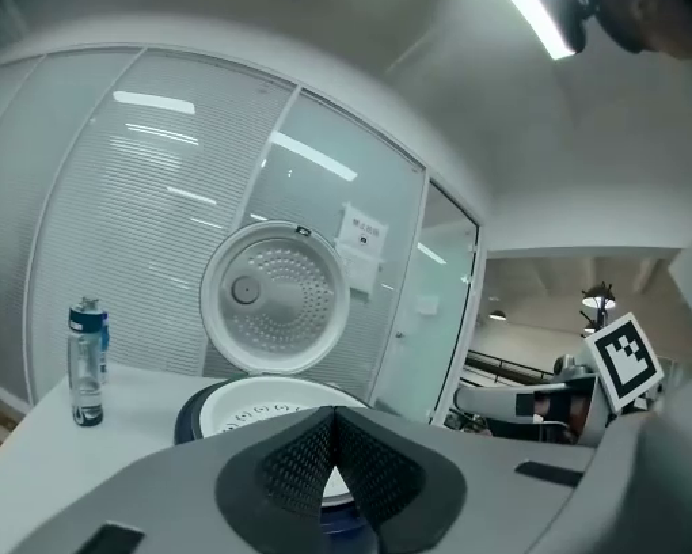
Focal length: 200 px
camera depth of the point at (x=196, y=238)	0.820 metres
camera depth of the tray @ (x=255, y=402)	0.250 metres
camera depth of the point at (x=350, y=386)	1.218 metres
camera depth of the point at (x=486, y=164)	2.068 metres
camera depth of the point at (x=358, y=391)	1.250 metres
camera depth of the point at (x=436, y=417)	1.659 metres
